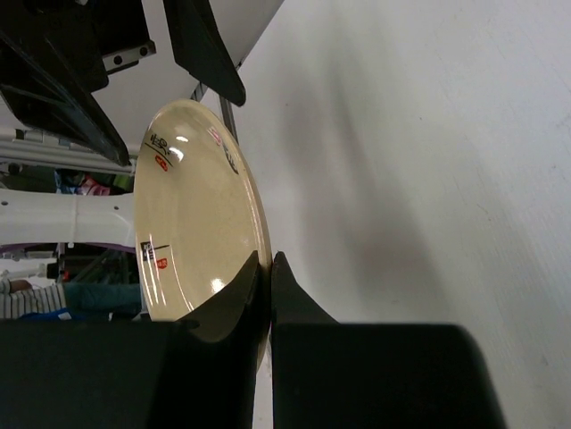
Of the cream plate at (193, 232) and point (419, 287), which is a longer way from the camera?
point (419, 287)
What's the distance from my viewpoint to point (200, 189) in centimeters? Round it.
19 centimetres
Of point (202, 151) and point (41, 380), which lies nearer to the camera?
point (41, 380)
